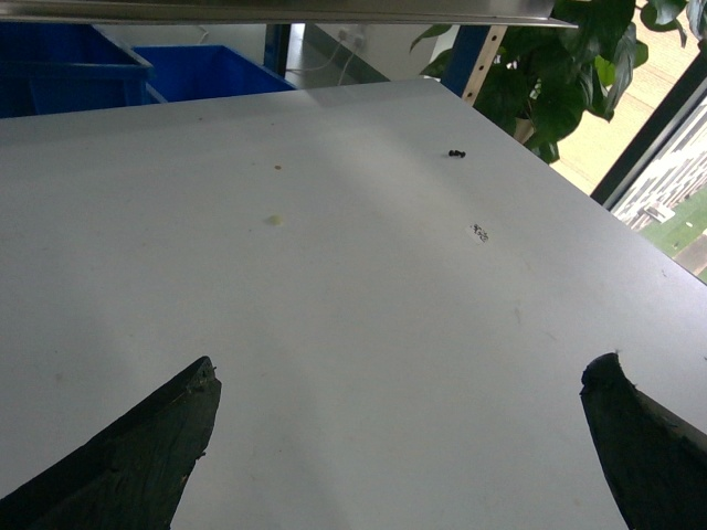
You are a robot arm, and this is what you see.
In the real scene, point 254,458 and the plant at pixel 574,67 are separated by 118.0 centimeters, point to point.
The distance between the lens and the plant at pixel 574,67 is 105.7 centimeters.
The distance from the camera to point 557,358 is 27.9 centimeters.
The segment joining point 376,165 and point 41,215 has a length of 24.5 centimeters.
